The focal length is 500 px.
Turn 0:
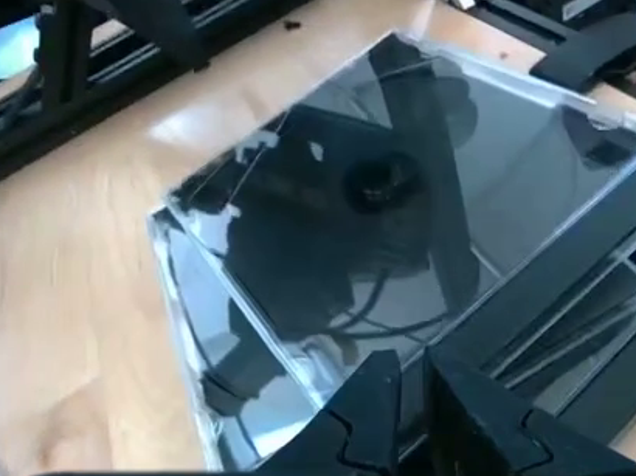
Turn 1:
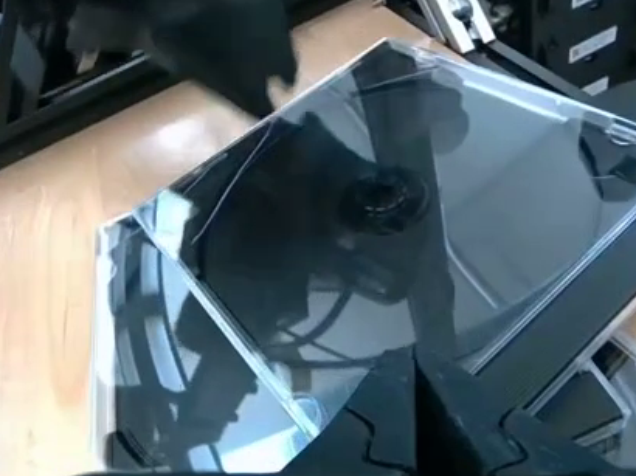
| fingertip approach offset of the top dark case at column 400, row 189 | 8 centimetres |
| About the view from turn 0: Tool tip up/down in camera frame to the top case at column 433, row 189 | up |
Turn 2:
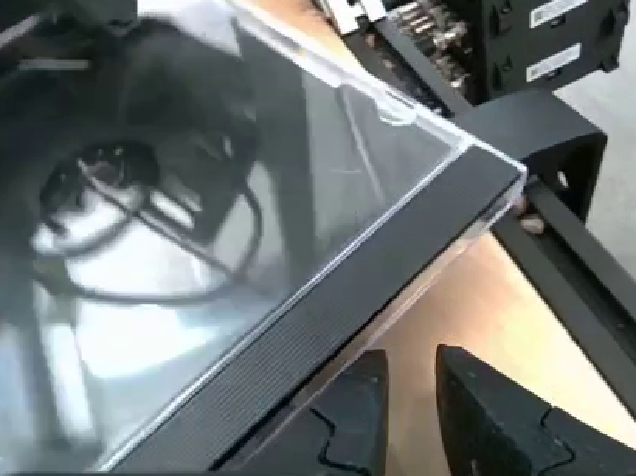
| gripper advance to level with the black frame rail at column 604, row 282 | 1 centimetre |
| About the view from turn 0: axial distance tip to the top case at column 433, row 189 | 8 centimetres |
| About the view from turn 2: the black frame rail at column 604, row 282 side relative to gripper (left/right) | right |
